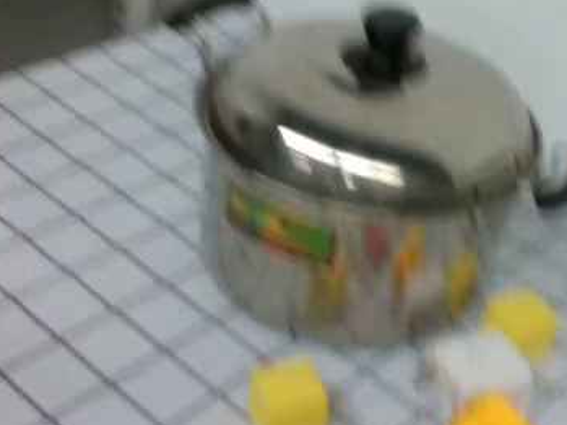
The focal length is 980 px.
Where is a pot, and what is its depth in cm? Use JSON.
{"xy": [372, 158], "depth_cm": 56.0}
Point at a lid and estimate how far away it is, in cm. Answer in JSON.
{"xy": [372, 111], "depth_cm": 58.2}
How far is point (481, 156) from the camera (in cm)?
58.7
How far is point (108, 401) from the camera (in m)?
0.57
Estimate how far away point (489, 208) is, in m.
0.60
